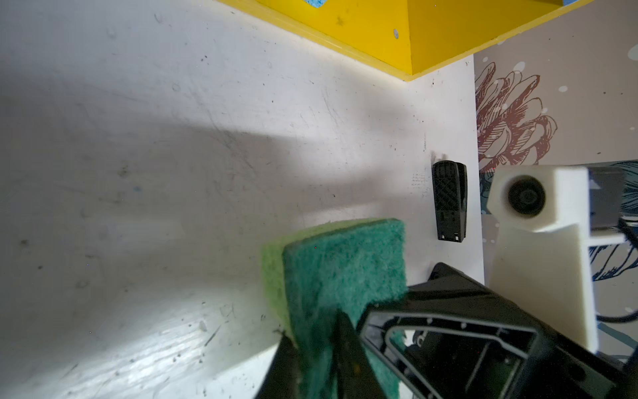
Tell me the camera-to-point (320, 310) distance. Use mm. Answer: 78 mm
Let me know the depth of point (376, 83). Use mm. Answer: 238 mm
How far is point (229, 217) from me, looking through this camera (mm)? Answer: 139 mm
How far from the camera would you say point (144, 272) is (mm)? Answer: 113 mm
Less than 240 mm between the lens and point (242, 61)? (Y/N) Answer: Y
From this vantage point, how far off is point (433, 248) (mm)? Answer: 314 mm
